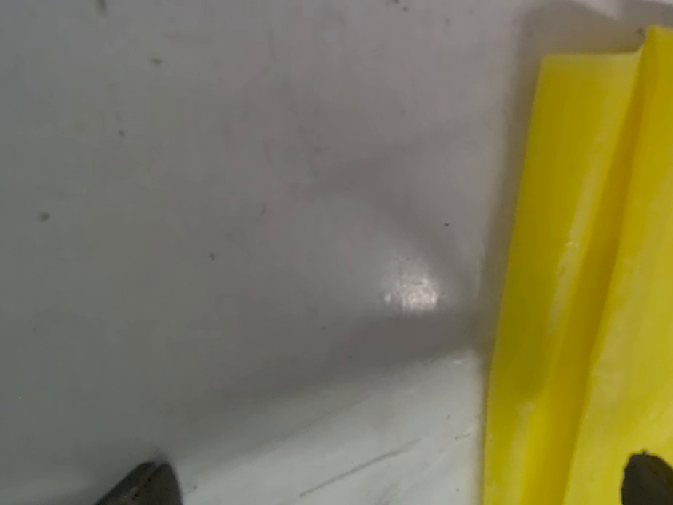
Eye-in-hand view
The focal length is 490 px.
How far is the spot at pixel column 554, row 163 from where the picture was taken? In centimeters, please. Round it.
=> I'd say 10 centimeters.
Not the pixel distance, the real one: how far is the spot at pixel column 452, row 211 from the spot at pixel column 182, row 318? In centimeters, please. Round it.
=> ~5 centimeters
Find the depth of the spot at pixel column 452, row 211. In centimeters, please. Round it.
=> Maybe 10 centimeters.
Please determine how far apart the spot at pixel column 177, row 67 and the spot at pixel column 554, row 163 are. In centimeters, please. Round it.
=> I get 7 centimeters.
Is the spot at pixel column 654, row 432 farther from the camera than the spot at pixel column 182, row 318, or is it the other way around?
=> The spot at pixel column 654, row 432, by depth.
